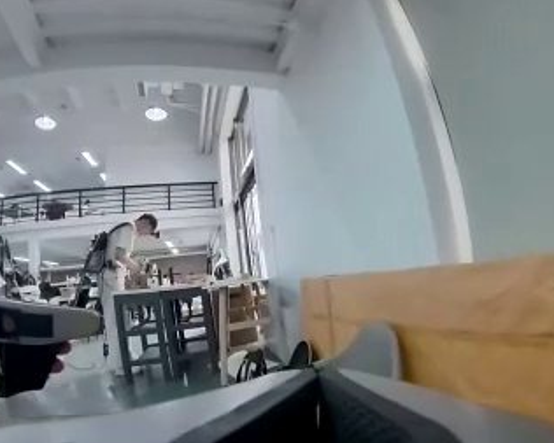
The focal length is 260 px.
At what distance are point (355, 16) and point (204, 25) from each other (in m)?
1.207

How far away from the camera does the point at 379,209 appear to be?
1112 millimetres

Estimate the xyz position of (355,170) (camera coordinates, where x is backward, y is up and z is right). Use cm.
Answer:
(-128.9, 26.2, 39.1)

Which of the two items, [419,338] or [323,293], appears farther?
[323,293]

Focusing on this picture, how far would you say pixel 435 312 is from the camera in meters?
0.768

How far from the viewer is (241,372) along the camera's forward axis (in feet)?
4.820

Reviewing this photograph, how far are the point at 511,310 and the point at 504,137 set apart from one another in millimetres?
596

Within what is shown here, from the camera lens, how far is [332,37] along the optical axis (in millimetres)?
1407

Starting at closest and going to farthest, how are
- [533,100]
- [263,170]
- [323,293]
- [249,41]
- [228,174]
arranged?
[533,100]
[323,293]
[249,41]
[263,170]
[228,174]

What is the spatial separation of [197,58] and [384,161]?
171.4 cm

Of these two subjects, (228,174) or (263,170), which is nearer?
(263,170)

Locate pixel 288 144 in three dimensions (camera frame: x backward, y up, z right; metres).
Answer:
(-2.174, 0.646, 0.087)

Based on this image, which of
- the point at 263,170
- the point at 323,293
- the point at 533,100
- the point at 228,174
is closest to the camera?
the point at 533,100

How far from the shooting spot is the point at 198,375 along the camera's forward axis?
6.446ft

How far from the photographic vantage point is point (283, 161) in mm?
2303

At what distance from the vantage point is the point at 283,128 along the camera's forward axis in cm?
227.1

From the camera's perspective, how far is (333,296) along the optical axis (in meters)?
1.415

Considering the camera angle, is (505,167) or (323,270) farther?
(323,270)

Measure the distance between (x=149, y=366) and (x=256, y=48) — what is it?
3.034m

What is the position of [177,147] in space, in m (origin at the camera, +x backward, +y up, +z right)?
(-6.473, 1.843, -2.497)

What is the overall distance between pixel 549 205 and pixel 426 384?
762 mm

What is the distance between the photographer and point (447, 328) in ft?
2.340

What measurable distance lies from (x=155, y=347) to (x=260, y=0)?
2.974 m
